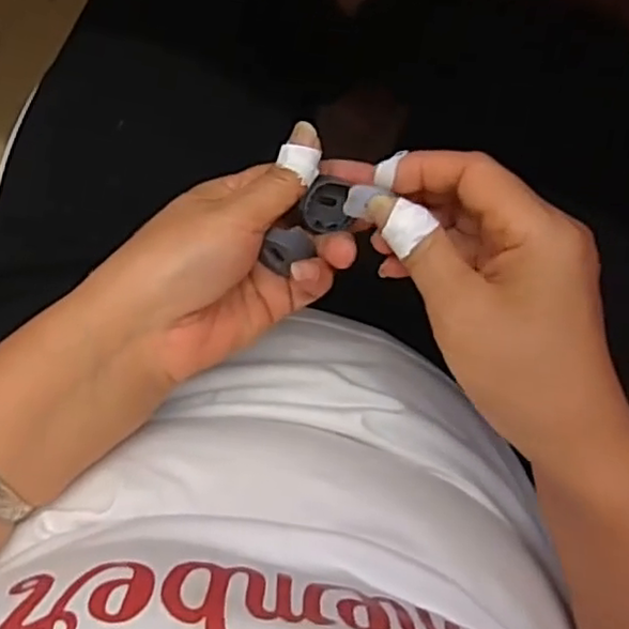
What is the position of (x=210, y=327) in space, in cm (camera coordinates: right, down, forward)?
(-4.5, 0.5, 29.6)

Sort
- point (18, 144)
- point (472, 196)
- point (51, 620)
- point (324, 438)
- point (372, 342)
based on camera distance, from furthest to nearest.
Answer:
point (18, 144), point (372, 342), point (324, 438), point (472, 196), point (51, 620)

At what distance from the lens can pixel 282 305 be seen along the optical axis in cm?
32.8

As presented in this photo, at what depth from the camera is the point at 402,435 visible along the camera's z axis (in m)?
0.347

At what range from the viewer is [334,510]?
30.5cm

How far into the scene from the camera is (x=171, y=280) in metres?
0.280

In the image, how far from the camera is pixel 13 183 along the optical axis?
44.4 cm

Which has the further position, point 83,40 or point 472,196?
point 83,40

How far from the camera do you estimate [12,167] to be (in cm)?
44.3

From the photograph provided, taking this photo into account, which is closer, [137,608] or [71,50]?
[137,608]

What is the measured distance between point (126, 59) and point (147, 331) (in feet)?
1.018

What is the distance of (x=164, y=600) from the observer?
0.226m

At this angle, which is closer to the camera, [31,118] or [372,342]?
[372,342]

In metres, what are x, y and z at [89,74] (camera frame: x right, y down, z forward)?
(-0.164, -0.174, 0.479)

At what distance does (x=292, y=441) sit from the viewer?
327 mm

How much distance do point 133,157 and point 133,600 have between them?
411 mm

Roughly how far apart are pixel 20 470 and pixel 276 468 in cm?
10.5

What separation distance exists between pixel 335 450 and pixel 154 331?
0.101m

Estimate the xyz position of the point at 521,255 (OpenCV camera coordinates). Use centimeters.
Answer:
(7.5, -2.3, 25.9)

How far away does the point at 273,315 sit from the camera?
0.328 m

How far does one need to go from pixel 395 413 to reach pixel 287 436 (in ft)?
0.185

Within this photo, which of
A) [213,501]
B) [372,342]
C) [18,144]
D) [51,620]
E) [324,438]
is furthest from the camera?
[18,144]
